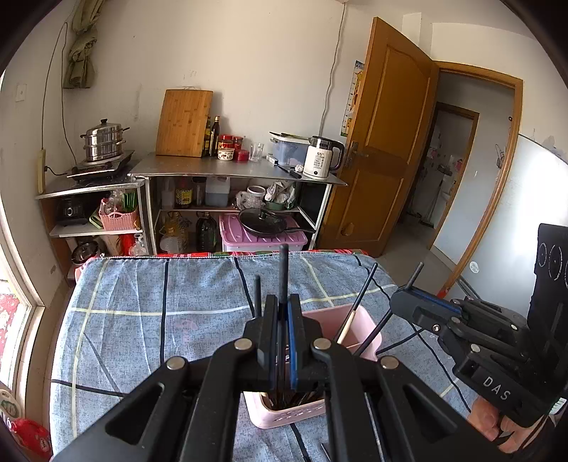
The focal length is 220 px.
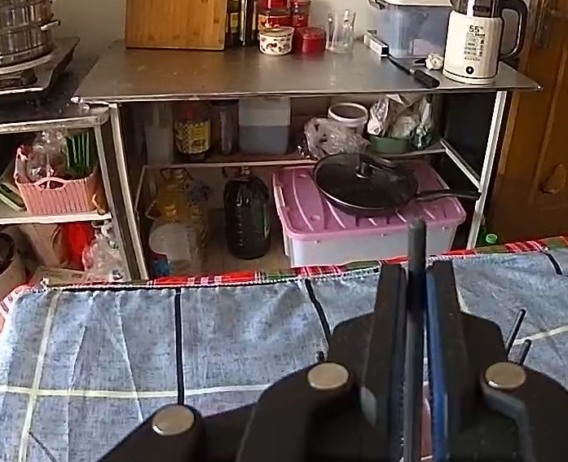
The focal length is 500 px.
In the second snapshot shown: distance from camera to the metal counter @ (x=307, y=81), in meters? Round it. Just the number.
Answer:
1.2
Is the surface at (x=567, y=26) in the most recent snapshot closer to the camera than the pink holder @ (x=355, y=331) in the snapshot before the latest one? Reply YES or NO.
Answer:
NO
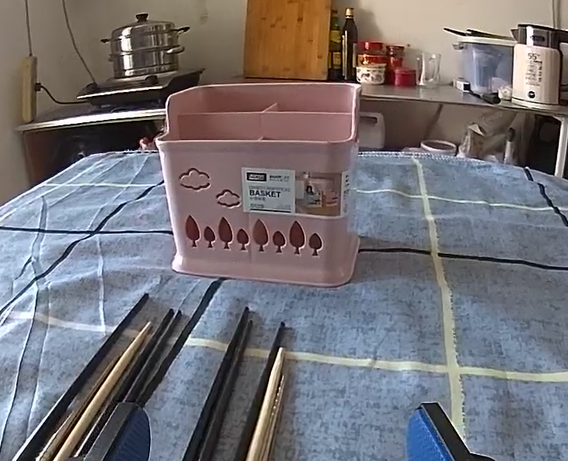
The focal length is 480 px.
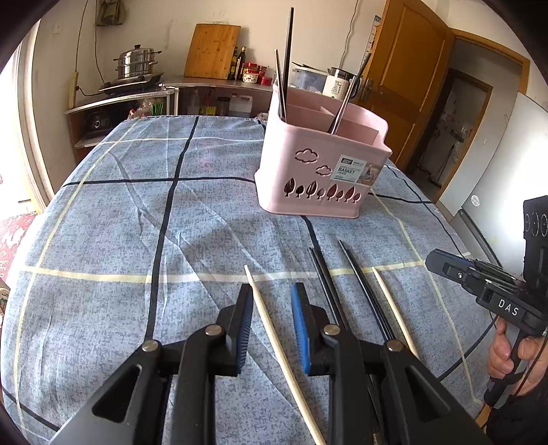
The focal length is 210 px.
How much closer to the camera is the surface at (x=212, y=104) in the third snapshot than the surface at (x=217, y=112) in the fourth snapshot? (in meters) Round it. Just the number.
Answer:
0.9
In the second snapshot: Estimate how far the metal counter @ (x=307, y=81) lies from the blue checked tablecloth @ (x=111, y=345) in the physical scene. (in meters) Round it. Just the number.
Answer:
0.9
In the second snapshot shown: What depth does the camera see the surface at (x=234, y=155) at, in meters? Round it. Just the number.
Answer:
1.6
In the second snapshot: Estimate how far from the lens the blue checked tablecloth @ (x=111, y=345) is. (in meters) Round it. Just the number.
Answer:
0.5
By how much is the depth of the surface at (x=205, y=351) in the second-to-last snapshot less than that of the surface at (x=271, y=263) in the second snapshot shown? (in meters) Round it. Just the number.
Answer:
1.4
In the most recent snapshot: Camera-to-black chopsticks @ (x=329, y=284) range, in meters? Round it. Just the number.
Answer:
0.2
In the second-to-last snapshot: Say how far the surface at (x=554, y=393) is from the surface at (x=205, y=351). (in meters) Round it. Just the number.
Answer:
0.2
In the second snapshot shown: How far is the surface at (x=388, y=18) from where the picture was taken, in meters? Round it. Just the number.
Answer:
1.3
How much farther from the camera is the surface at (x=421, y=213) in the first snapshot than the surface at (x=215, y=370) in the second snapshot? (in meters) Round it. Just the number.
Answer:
2.8
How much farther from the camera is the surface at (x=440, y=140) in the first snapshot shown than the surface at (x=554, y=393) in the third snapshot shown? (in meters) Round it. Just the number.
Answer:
2.4
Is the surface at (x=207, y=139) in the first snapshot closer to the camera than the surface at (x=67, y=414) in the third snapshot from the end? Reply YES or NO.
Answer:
NO
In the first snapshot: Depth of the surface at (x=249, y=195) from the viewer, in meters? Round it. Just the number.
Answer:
1.4
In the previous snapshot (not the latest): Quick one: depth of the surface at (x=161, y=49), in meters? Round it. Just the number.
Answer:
1.5
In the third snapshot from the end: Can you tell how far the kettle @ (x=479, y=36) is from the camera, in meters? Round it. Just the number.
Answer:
1.1
